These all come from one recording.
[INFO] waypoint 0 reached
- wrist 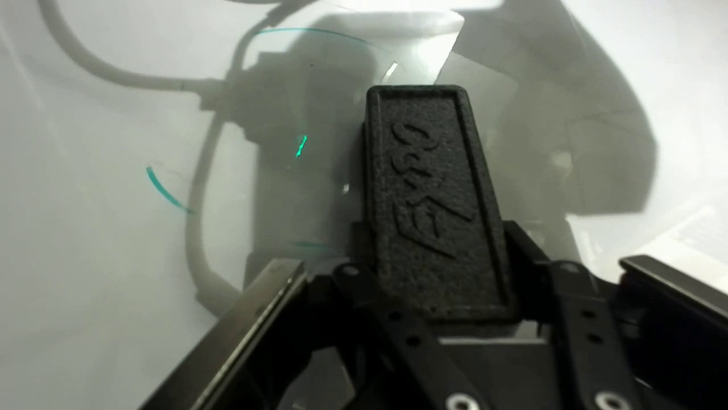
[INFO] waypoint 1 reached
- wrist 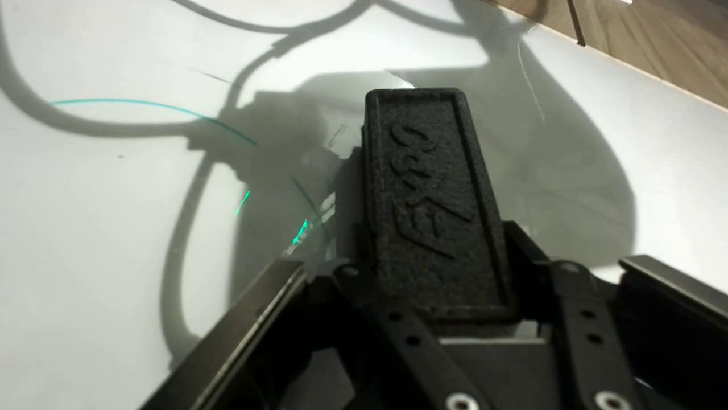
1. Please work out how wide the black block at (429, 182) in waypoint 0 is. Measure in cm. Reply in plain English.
Around 4.8 cm across.
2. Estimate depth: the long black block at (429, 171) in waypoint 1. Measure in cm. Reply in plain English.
It's about 17.0 cm away.
